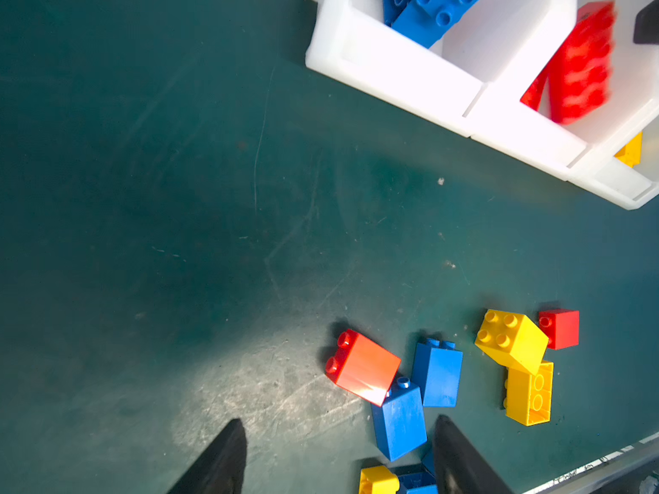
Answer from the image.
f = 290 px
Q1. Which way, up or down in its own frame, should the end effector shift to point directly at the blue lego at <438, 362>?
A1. To aim directly at the blue lego at <438, 362>, the end effector must shift, in its own frame, down.

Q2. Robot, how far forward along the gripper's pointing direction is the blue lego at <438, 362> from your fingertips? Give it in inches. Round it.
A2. Something like 3 in.

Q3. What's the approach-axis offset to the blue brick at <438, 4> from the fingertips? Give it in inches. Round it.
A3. 6 in forward.

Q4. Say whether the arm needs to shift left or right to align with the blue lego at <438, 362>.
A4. Easy: right.

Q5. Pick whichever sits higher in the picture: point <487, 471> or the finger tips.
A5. In the picture, the finger tips appear higher than point <487, 471>.

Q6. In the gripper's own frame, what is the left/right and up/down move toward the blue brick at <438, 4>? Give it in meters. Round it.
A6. Move the gripper 0.06 m to the right and 0.13 m up.

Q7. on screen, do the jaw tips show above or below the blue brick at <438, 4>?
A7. The jaw tips appear below the blue brick at <438, 4> in the frame.

